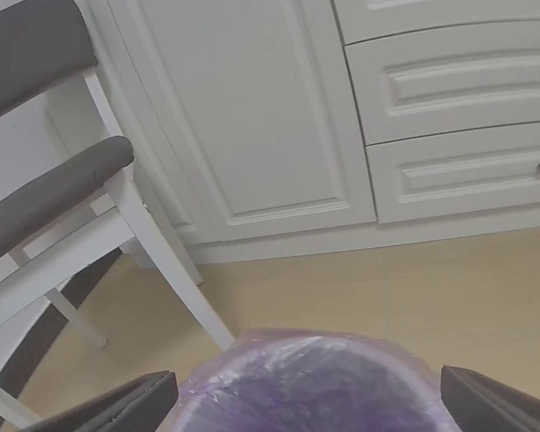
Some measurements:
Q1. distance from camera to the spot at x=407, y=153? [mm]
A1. Roughly 496 millimetres.

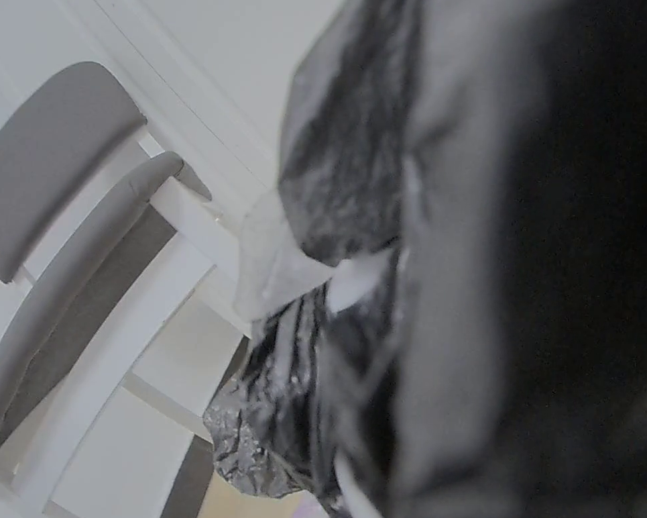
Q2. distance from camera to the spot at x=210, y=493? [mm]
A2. Roughly 822 millimetres.

